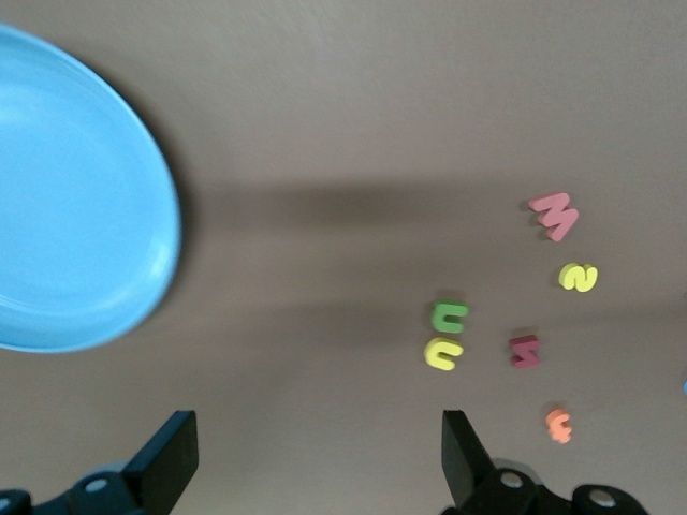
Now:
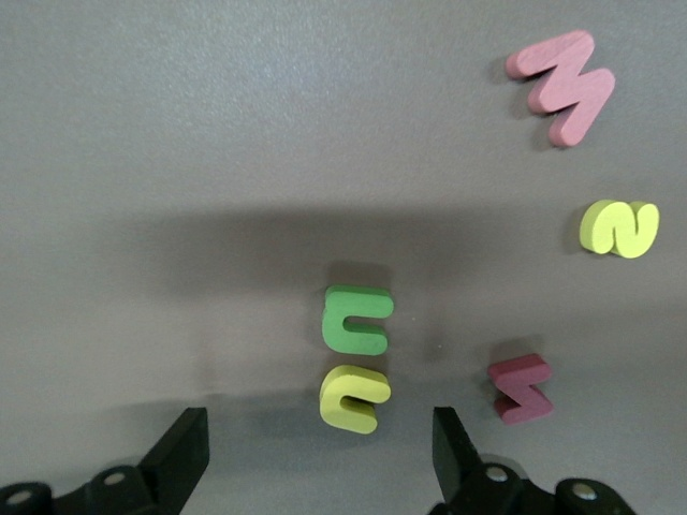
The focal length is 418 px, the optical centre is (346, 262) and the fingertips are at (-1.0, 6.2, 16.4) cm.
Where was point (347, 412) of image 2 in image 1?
[439, 359]
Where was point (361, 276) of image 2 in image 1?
[452, 295]
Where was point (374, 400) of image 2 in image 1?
[453, 354]
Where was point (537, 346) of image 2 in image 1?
[534, 331]
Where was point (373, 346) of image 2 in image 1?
[455, 328]
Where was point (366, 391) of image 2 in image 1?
[450, 349]
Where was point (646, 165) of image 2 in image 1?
[593, 248]
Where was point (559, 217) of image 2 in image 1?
[549, 270]
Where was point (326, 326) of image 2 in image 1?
[435, 319]
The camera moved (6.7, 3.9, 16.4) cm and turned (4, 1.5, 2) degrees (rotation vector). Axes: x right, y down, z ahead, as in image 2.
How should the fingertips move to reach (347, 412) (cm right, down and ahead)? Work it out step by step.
Match in image 1: (439, 359)
Lens distortion: small
Corrected for the turn = (439, 359) rotated by (-4, -1.5, -2) degrees = (433, 386)
Disparity in x = 433 - 347 = 86 px
Pixels from centre = 433 - 346 = 87 px
Depth = (focal length * move right - pixels from centre * move ahead) / disparity = (418 * 6.7 - 87 * 16.4) / 86 = (2800.6 - 1426.8) / 86 = 1373.8 / 86 = 16.0 cm
Right of the camera = (x - centre x) * depth / focal length = (347 - 346) * 16.0 / 418 = 0.0 cm
Down from the camera = (y - centre y) * depth / focal length = (412 - 262) * 16.0 / 418 = 5.7 cm
Offset = (right, down, depth) - fingertips = (0.0, 5.7, 16.0) - (-1.0, 6.2, 16.4) = (1.0, -0.5, -0.4) cm
Between the fingers? yes
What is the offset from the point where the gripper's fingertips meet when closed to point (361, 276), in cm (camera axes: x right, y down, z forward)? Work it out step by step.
Match in image 1: (452, 295)
Lens distortion: small
Corrected for the turn = (452, 295) rotated by (-4, -1.5, -2) degrees = (443, 321)
Disparity in x = 443 - 361 = 82 px
Pixels from centre = 443 - 346 = 97 px
Depth = (focal length * move right - pixels from centre * move ahead) / disparity = (418 * 6.7 - 97 * 16.4) / 82 = (2800.6 - 1590.8) / 82 = 1209.8 / 82 = 14.8 cm
Right of the camera = (x - centre x) * depth / focal length = (361 - 346) * 14.8 / 418 = 0.5 cm
Down from the camera = (y - centre y) * depth / focal length = (276 - 262) * 14.8 / 418 = 0.5 cm
Offset = (right, down, depth) - fingertips = (0.5, 0.5, 14.8) - (-1.0, 6.2, 16.4) = (1.5, -5.7, -1.6) cm
Between the fingers? no
